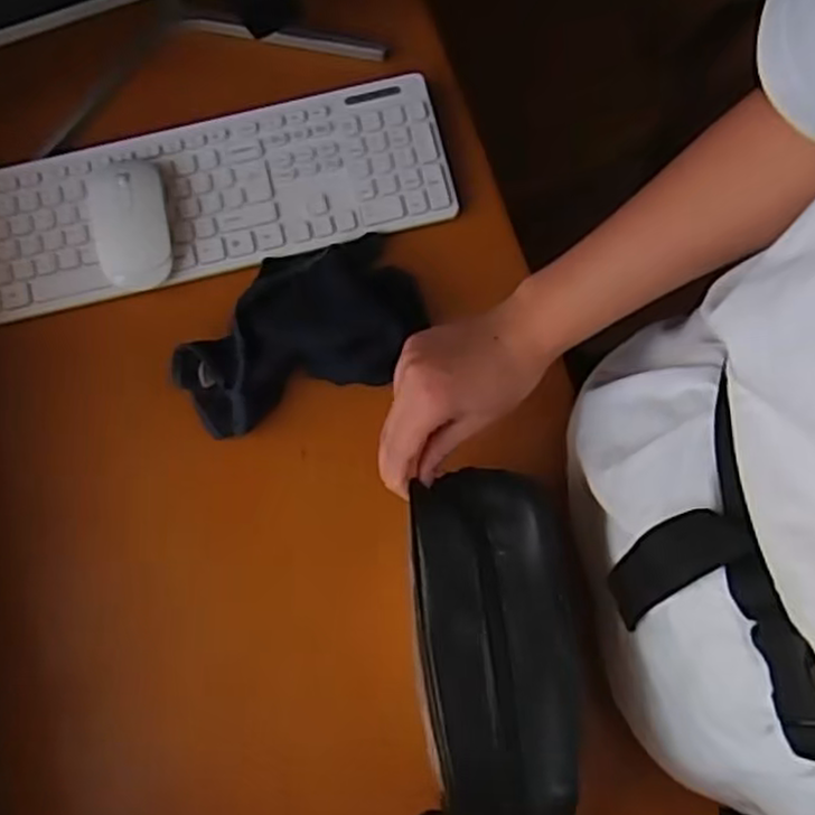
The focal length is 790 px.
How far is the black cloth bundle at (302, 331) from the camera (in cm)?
61.5
